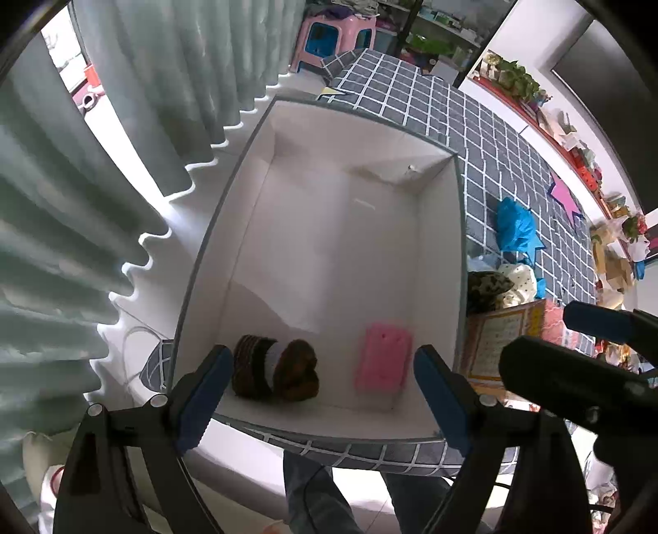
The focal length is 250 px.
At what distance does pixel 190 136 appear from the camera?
681 mm

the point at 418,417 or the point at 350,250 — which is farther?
the point at 350,250

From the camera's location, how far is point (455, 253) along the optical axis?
0.203 metres

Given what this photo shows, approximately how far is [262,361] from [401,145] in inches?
10.02

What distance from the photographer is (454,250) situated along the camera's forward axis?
0.207 meters

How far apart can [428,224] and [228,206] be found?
21.5 cm

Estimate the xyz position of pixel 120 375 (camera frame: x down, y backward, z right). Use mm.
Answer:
(342, -640, -724)

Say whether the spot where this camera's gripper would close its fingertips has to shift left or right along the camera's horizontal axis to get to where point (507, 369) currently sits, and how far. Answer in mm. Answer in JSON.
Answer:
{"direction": "right", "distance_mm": 58}

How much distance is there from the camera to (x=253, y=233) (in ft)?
0.858

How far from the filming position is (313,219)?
0.909 ft

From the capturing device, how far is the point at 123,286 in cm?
67.4

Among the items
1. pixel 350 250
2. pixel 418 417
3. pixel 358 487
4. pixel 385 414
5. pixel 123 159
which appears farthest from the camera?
pixel 358 487

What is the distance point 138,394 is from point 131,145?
827mm

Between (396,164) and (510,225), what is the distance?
20.0 cm

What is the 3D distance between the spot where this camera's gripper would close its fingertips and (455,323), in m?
0.119

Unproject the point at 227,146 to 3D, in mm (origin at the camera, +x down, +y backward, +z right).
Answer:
(-567, -904, -402)

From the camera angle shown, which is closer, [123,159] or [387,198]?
[387,198]

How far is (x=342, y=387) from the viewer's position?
0.238m

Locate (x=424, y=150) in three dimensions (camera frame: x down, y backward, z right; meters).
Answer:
(-0.142, -0.235, 0.111)

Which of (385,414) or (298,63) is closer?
(385,414)

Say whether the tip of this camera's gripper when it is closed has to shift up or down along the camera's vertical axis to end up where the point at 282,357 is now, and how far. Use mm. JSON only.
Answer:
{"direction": "down", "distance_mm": 22}

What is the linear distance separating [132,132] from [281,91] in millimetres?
852

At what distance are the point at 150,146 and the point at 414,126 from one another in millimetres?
723

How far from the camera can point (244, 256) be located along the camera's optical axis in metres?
0.254

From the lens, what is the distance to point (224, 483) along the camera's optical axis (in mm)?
608

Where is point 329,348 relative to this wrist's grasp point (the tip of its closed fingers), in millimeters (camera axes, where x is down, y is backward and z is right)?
(33, -117, 7)

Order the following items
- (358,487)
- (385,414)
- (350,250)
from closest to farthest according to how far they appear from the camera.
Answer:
(385,414) < (350,250) < (358,487)
